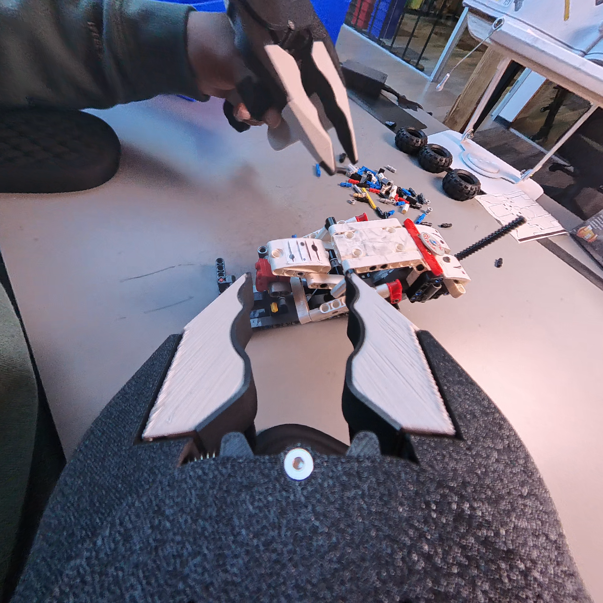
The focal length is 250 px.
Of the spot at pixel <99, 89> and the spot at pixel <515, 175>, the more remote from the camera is the spot at pixel <515, 175>.
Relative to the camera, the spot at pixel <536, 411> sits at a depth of 23.0 cm.
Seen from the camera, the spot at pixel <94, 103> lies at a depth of 26.6 cm.
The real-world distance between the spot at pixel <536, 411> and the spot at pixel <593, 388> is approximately 9.1 cm.
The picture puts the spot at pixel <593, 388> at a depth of 26.0 cm.
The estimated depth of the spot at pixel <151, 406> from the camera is 6.7 cm.
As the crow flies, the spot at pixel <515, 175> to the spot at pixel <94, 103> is 66.2 cm.
